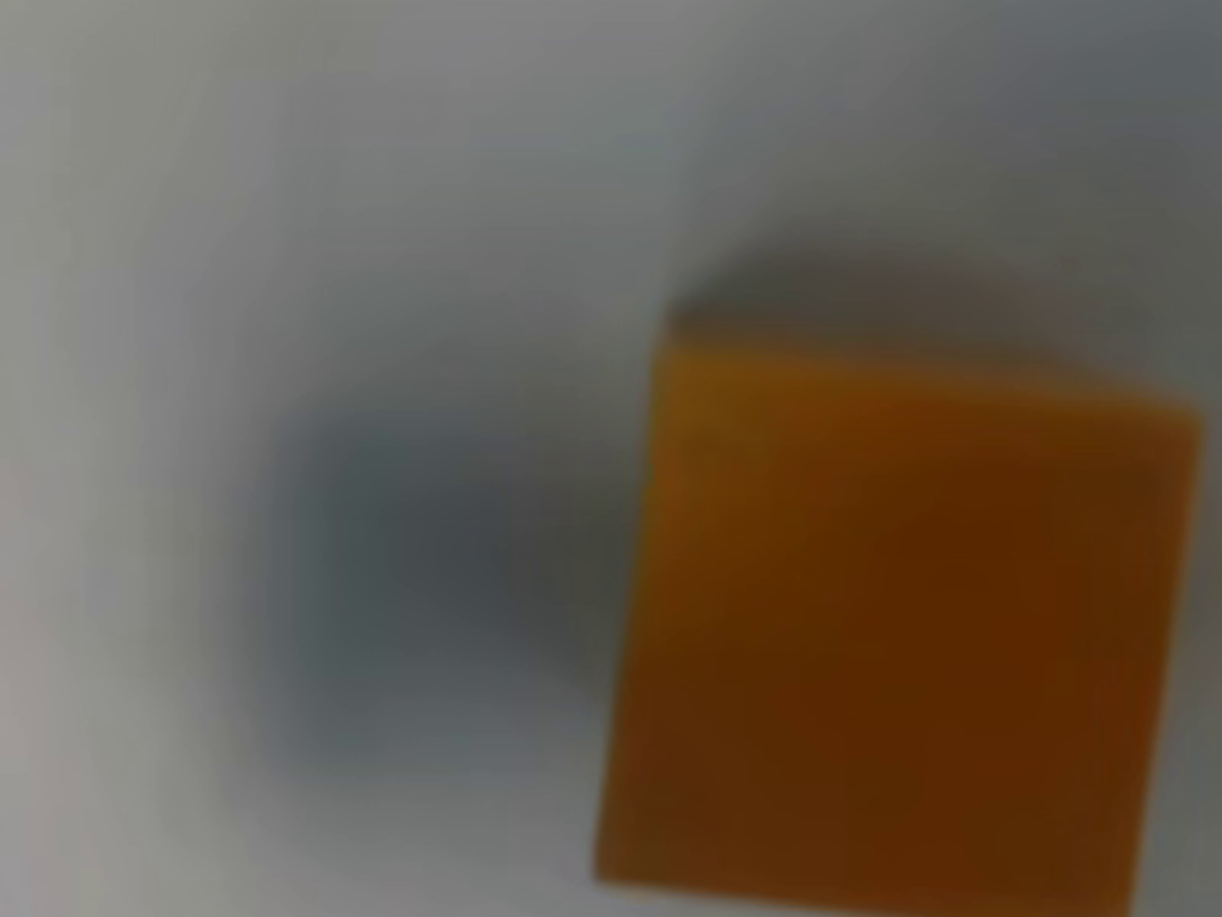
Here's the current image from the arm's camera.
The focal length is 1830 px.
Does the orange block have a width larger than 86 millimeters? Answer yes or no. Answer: No
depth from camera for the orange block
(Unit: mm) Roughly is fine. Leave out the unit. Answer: 137
